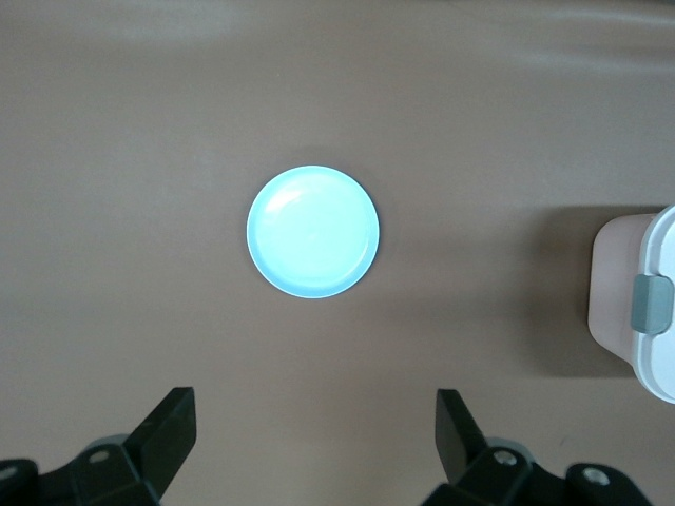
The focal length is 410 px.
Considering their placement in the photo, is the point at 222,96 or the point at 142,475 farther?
the point at 222,96

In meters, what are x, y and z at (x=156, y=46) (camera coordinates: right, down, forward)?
(-0.256, -0.293, 0.563)

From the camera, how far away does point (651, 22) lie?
564 mm

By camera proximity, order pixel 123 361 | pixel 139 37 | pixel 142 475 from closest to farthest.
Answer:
pixel 142 475 → pixel 139 37 → pixel 123 361

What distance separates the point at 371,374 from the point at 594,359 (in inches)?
13.31

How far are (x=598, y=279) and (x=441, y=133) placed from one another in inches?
11.90

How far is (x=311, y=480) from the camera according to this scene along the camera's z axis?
631 mm

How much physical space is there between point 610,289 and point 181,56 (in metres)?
0.662

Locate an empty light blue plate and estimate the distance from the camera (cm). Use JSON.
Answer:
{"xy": [312, 233], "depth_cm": 58.4}

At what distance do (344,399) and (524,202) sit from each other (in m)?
0.393

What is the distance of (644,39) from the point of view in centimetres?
56.6

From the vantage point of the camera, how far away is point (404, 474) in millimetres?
631

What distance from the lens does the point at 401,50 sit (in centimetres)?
56.5

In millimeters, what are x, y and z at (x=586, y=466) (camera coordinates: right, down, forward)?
(62, 52, 101)

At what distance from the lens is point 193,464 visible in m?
0.627

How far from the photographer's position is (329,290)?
58.8 centimetres

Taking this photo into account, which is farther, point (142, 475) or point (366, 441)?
point (366, 441)

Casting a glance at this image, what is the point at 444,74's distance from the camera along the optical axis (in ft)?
1.866
